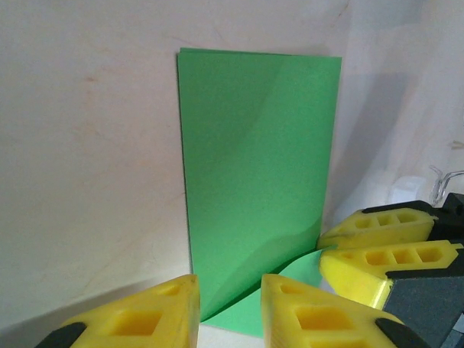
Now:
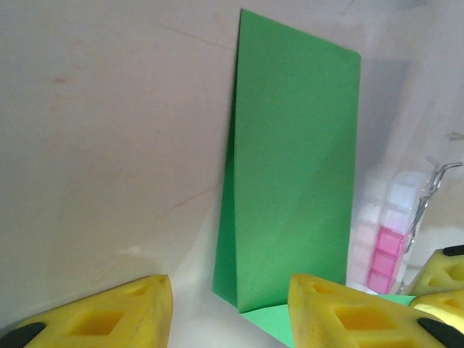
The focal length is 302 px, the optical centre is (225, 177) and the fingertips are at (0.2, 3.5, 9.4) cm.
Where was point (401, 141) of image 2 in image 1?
[399, 147]
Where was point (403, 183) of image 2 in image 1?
[403, 187]
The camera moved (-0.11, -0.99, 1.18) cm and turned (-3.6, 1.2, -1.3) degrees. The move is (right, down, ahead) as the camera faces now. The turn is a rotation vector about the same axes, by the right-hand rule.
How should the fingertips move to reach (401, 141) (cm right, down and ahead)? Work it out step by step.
Same point in image 1: (399, 147)
Lens distortion: small
Corrected for the turn = (399, 147) rotated by (3.6, -1.2, 1.3) degrees = (393, 132)
Parallax in y = 132 − 141 = -9 px, too small to triangulate
Depth ≈ 28.3 cm
Right of the camera ≈ 16.7 cm
Down from the camera ≈ -3.5 cm
Offset = (right, down, depth) − fingertips = (16.7, -3.5, 28.3) − (0.2, 3.5, 9.4) = (16.5, -7.0, 18.9) cm
Would the fingertips close on that exact spot? no
